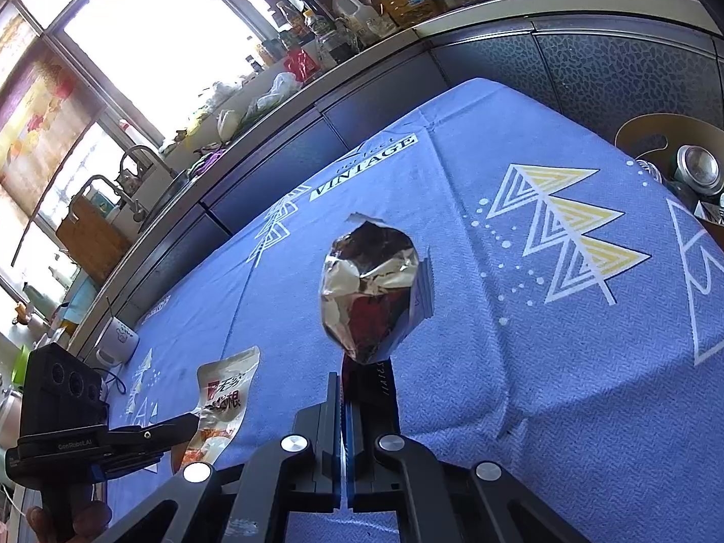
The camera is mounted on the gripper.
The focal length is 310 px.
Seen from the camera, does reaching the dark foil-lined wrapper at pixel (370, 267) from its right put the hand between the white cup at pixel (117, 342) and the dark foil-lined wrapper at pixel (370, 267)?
no

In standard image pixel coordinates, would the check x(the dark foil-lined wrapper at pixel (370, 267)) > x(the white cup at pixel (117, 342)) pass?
yes

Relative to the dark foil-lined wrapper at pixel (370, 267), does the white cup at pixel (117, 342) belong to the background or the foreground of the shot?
the background

